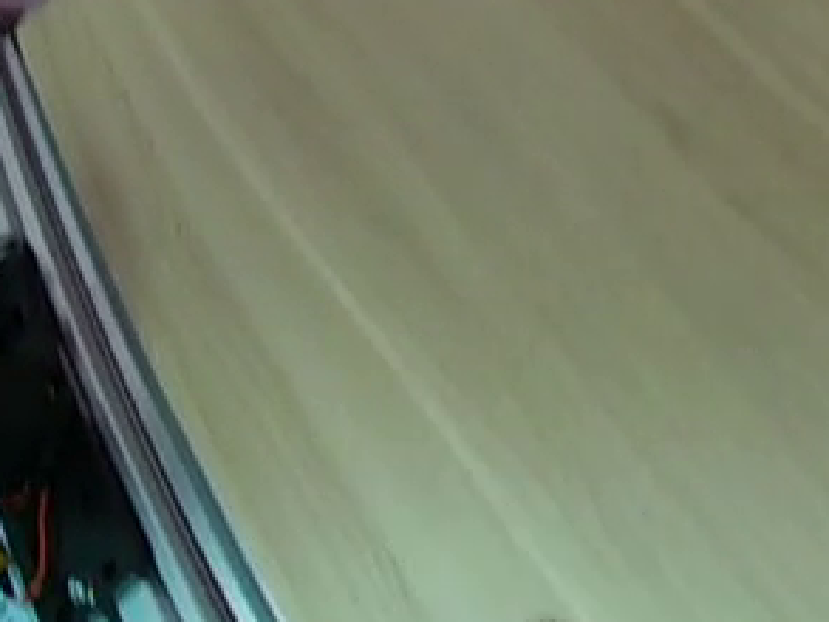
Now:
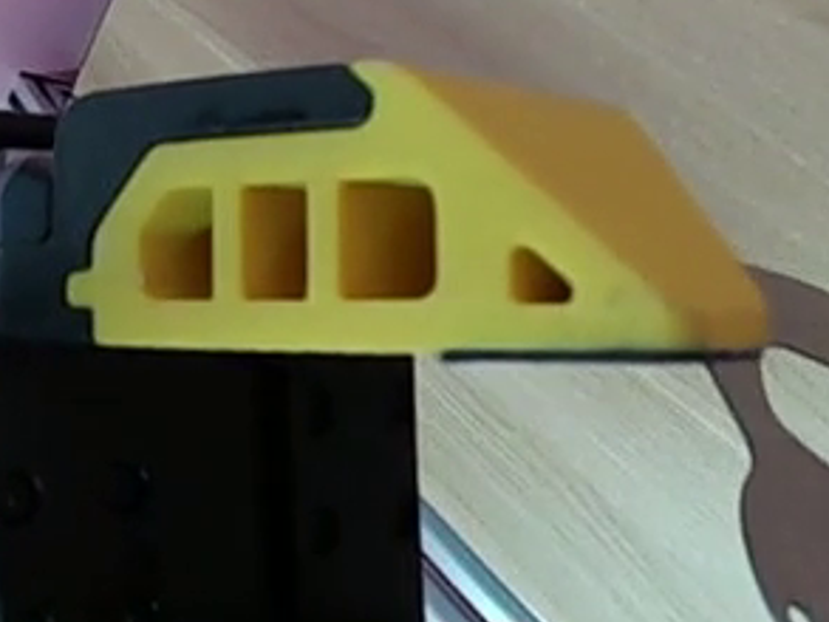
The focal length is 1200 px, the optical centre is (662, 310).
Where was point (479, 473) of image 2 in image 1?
[292, 520]
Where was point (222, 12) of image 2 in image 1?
[183, 10]
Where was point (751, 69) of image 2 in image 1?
[658, 229]
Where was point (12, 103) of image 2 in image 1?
out of view
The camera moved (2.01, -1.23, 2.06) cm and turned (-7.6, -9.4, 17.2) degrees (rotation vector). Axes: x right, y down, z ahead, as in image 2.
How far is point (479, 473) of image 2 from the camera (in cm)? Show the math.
Same point in image 1: (292, 520)
Lens distortion: too large to triangulate
Depth by eye ≈ 44.1 cm
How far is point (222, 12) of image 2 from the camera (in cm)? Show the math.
Same point in image 1: (183, 10)
Lens distortion: too large to triangulate
Depth by eye ≈ 54.0 cm
